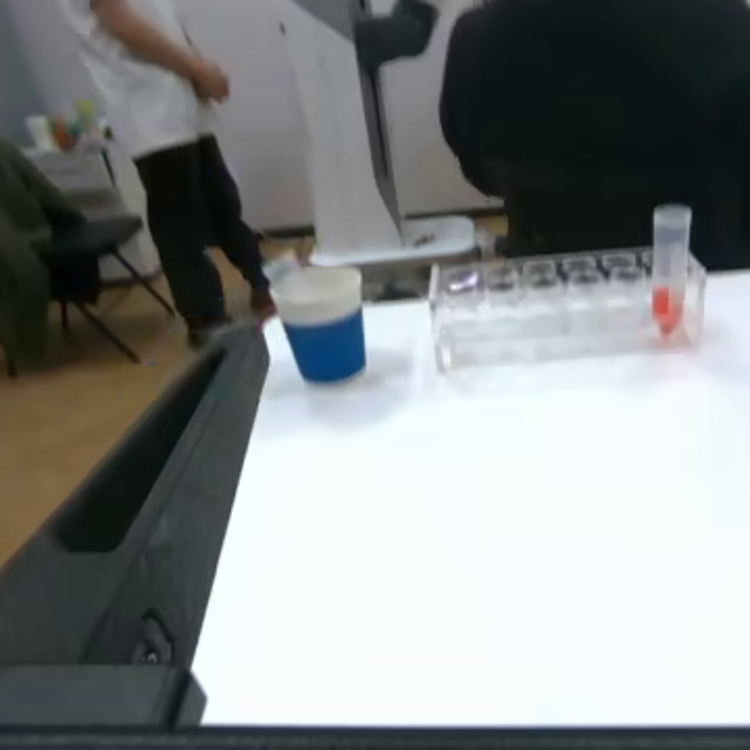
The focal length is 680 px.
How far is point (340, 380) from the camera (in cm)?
59.5
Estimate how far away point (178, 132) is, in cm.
201.0
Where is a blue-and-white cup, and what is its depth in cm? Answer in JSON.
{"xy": [319, 301], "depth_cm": 54.0}
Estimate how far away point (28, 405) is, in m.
2.128
